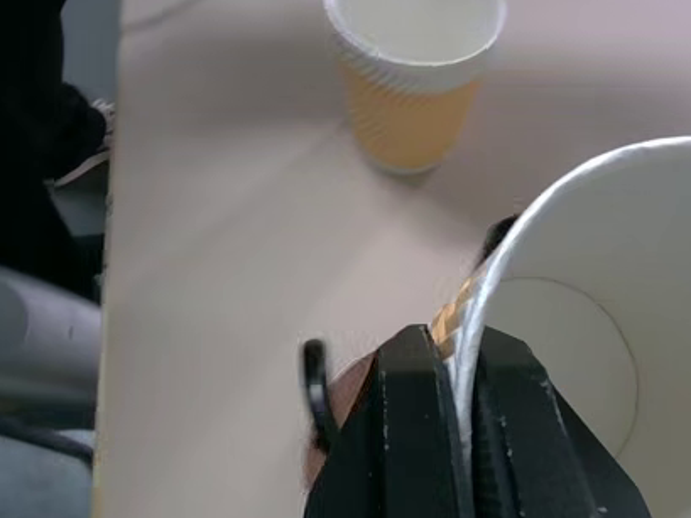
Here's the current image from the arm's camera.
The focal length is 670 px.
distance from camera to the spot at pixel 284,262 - 30 centimetres.
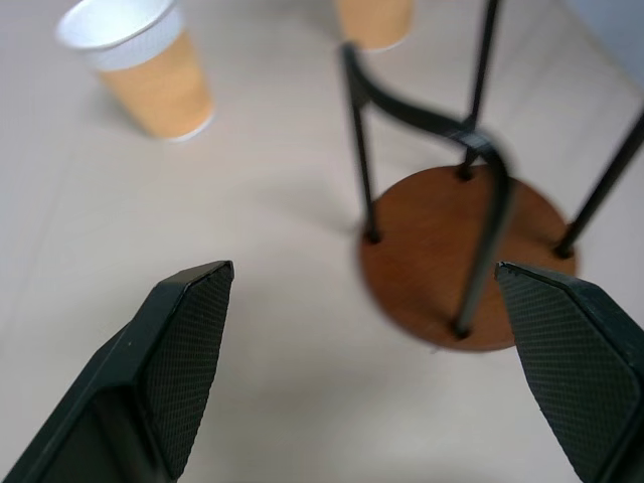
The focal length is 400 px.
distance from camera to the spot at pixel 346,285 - 21 centimetres.
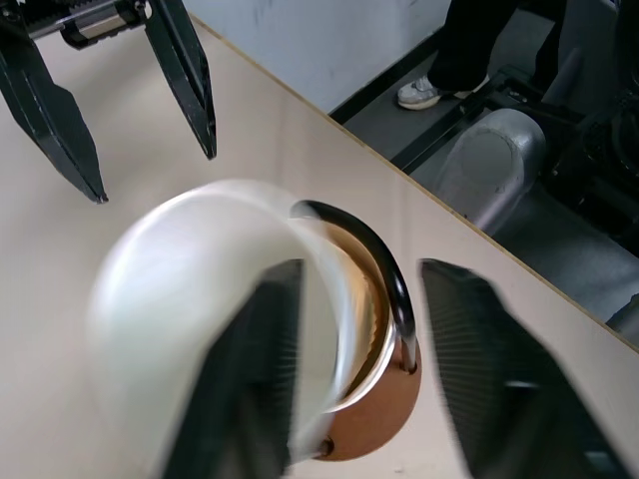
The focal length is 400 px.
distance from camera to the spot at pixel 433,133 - 112 centimetres.
